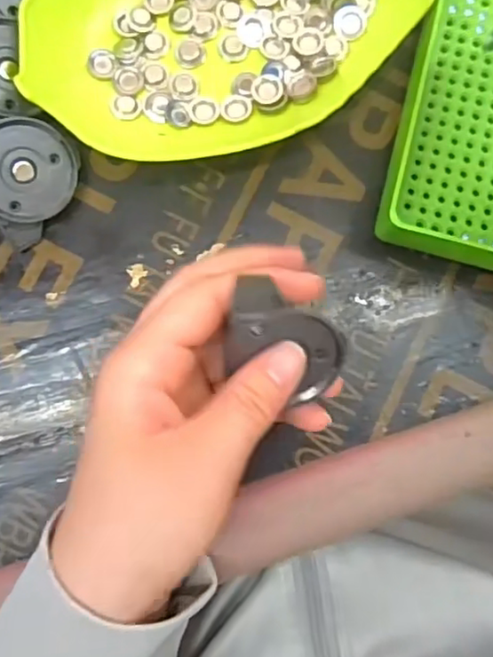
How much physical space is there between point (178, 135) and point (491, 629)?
10.86 inches

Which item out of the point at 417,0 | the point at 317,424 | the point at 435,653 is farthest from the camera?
the point at 435,653

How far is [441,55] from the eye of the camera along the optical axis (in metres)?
0.272

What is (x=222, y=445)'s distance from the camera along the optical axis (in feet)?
0.644

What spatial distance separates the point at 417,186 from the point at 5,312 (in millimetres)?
188

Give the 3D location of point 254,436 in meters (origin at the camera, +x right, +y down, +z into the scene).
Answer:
(0.003, 0.034, 0.204)

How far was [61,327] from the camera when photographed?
0.877ft

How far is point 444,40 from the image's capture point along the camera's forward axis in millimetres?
273

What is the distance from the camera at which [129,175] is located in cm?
27.1

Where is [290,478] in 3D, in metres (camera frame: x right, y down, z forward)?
(0.018, 0.060, 0.258)

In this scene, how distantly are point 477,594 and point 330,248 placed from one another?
7.24 inches

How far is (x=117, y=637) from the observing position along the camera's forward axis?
202mm

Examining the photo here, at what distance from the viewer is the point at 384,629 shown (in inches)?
12.14

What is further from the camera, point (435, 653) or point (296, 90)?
point (435, 653)

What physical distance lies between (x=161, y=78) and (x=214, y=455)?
174 millimetres

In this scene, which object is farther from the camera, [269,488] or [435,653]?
[435,653]

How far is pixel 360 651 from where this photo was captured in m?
0.311

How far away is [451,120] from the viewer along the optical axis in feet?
0.885

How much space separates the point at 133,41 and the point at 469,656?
328 mm

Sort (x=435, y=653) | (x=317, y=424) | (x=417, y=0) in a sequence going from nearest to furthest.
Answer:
(x=317, y=424), (x=417, y=0), (x=435, y=653)

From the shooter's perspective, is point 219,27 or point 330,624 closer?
point 219,27

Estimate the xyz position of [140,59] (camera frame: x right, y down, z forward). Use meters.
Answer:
(-0.048, -0.124, 0.271)

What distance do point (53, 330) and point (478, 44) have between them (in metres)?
0.231
